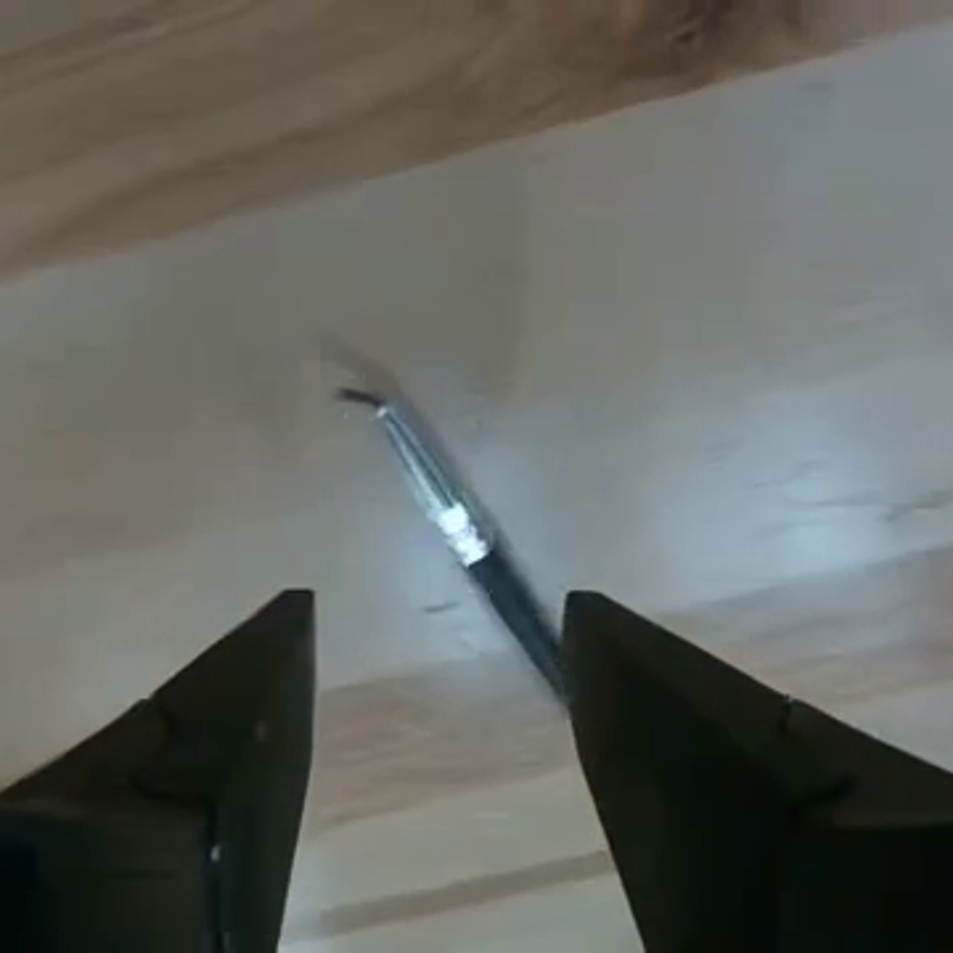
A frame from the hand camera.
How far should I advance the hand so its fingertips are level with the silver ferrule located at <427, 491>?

1.9 centimeters

